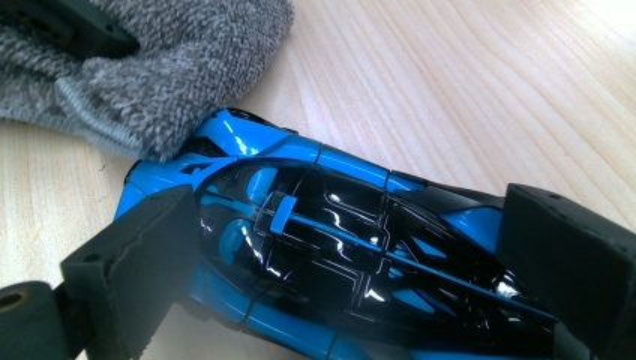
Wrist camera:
> What distance is the blue toy car near [330, 248] from the camera at? Report lengths in cm. Roughly is fine. Number only.
9
> What distance is point [303, 273] from the camera at? Report lengths in cm. Roughly is fine. Number only.
9
> What distance is point [467, 125] from the camera at? Report lengths in cm. Roughly is fine. Number only.
14
> What distance is point [281, 96] from the camera at? Report lengths in cm. Roughly is fine. Number only.
15
